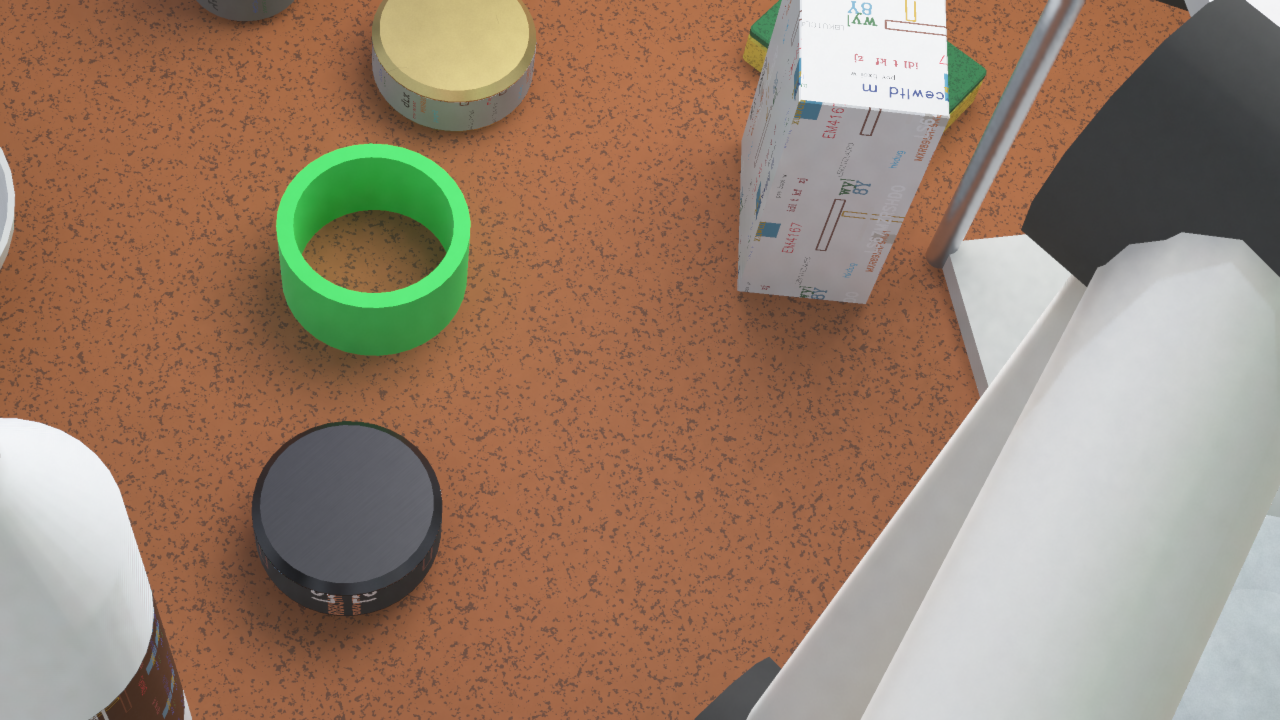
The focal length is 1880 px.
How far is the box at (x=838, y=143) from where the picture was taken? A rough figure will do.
84 cm
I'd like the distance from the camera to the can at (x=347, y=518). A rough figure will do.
84 cm
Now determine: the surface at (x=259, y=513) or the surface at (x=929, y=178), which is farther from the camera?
The surface at (x=929, y=178)
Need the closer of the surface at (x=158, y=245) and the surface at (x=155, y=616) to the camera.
The surface at (x=155, y=616)
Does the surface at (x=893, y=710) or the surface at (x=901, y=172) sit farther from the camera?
The surface at (x=901, y=172)
